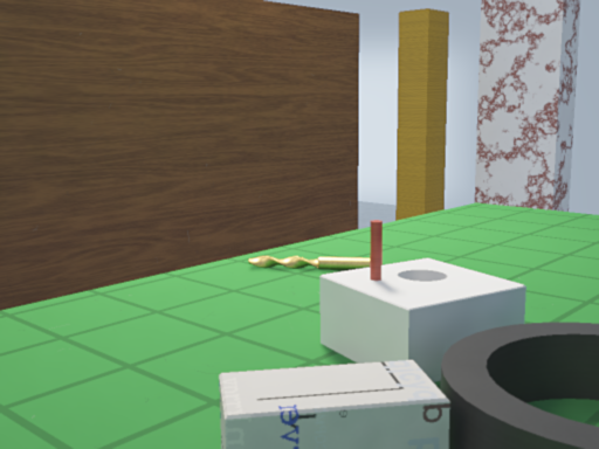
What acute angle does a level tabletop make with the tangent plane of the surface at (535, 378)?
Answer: 90°
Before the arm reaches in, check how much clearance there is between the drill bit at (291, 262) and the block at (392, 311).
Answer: 3.9 in
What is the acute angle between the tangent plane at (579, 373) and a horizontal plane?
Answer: 90°
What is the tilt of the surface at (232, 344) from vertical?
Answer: 90°
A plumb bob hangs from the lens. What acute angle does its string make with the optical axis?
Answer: 80°
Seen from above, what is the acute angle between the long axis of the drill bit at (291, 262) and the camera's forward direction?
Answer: 82°
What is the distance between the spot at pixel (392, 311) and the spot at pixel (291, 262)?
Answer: 7.3 in
